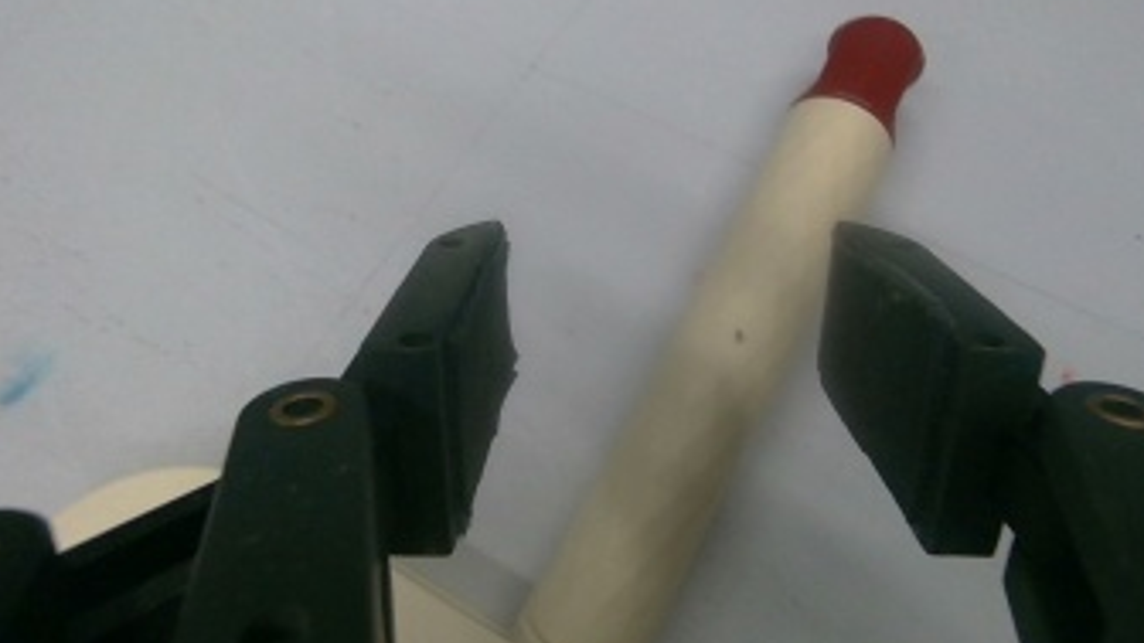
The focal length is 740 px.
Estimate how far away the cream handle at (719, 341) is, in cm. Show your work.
Physical size ≈ 2.2 cm
Endpoints: (678, 319), (783, 375)
Apparent size = √((783 − 678)² + (375 − 319)²) = 119 px
Distance from the camera = focal length × physical size / apparent size = 740 × 2.2 / 119 = 13.7 cm
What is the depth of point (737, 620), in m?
0.127
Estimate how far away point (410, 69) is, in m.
0.182
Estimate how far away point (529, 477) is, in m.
0.138
